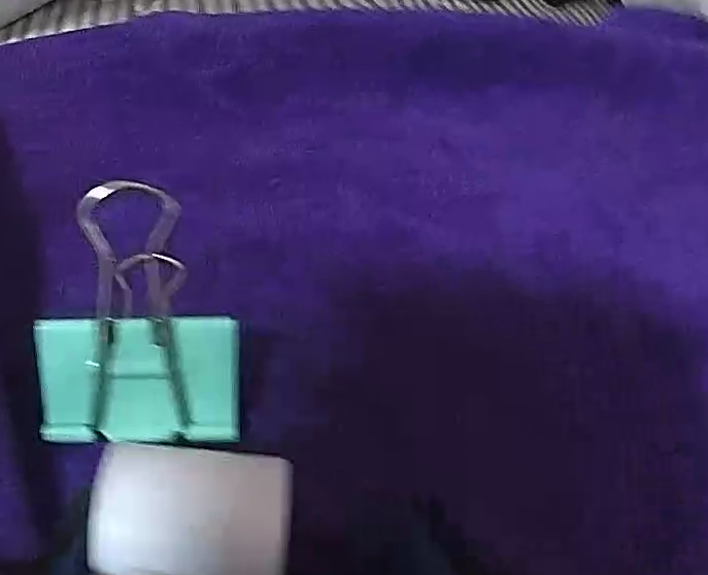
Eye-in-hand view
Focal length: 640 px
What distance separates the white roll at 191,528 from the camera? Looks like 9.4 centimeters.
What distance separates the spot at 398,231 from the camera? Looks like 18.0 centimeters.
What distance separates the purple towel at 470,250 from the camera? Looks like 18.1 centimeters.
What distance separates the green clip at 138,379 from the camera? Looks like 12.2 centimeters.
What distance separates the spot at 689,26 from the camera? Looks like 25.1 centimeters.
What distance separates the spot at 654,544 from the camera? Looks like 13.3 centimeters.
